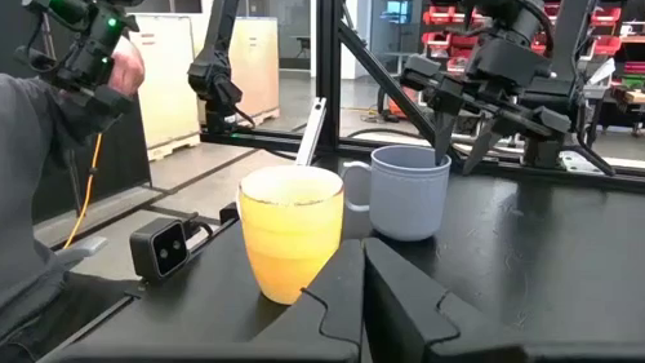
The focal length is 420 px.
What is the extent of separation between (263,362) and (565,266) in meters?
0.467

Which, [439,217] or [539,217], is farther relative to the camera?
[539,217]

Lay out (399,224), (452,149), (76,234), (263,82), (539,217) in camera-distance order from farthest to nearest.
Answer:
(263,82) > (76,234) > (452,149) > (539,217) > (399,224)

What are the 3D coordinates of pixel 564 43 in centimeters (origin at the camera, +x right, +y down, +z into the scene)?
(35.1, -20.0, 60.2)

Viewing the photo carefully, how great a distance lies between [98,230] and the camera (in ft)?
7.355

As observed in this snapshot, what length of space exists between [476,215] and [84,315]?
60.5 centimetres

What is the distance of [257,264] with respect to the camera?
343 millimetres

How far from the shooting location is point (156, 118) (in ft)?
10.555

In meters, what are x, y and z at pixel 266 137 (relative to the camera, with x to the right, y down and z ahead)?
(-0.111, -0.086, 0.821)

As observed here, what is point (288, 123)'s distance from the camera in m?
3.600

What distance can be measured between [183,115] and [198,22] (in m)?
0.808

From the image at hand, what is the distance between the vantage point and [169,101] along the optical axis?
3.289 meters

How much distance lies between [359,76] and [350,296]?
5289 mm

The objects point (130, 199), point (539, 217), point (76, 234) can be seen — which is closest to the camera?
point (539, 217)

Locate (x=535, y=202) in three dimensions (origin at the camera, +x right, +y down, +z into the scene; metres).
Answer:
(0.292, 0.028, 0.567)

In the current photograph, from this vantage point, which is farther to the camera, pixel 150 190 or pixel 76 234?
pixel 150 190

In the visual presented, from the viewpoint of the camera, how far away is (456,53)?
2.155m

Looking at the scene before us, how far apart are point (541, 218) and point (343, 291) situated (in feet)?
1.707

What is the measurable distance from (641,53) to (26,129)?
13.628 ft

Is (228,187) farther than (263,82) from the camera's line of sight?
No

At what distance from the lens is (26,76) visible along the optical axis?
2.102 meters

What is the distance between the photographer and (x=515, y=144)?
0.728 metres

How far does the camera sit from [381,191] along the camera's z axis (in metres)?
0.446
